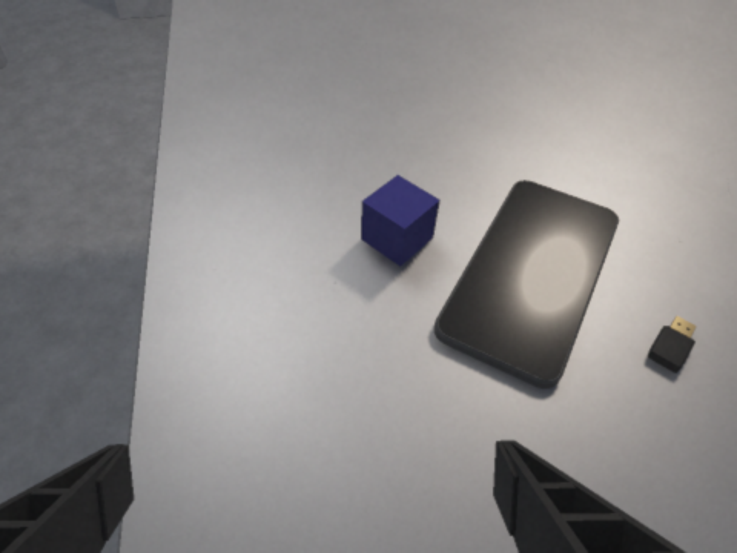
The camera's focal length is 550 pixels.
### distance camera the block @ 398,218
33.7 cm

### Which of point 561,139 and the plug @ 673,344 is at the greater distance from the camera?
point 561,139

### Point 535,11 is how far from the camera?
59.2 cm

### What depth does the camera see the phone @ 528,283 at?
34.3 cm

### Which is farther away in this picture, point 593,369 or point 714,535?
point 593,369

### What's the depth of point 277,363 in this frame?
31.1 cm

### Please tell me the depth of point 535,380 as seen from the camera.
30.2 cm

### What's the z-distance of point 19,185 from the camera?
160.2 cm

